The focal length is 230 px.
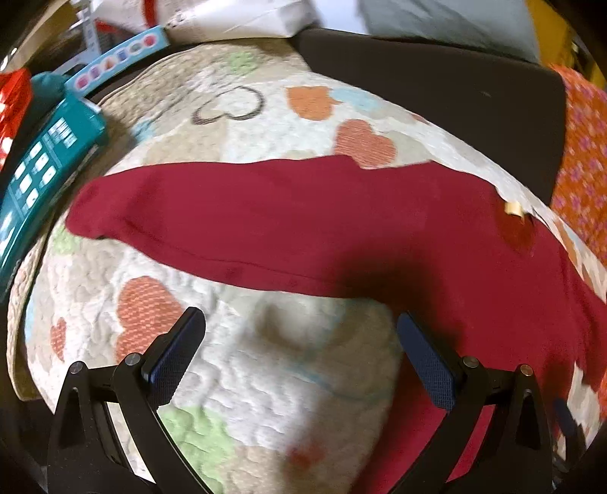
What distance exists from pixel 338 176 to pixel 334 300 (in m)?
0.113

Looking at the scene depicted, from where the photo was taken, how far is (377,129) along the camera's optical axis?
0.285 metres

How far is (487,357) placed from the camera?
0.494ft

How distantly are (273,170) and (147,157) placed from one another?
0.181 m

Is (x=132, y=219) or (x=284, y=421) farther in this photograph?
(x=132, y=219)

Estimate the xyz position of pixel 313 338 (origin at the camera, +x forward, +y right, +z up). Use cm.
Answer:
(17.8, 1.0, -7.1)

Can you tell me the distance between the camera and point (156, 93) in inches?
10.74

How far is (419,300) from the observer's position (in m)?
0.176

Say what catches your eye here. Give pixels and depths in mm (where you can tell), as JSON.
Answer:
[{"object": "red shirt", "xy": [304, 220], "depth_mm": 197}, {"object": "teal box", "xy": [41, 167]}, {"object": "heart quilt", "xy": [242, 365], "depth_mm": 163}]

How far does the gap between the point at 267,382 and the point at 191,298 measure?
0.303 feet

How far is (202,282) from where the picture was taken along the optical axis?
0.186m

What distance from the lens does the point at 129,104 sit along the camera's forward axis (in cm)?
24.8

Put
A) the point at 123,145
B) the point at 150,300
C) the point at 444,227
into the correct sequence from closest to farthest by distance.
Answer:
the point at 150,300 < the point at 444,227 < the point at 123,145

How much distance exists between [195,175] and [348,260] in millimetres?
175

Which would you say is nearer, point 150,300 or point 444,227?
point 150,300

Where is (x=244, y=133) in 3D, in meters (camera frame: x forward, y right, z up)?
(0.265, -0.071, 0.146)

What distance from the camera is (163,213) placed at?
0.196 metres

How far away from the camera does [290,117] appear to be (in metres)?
0.284
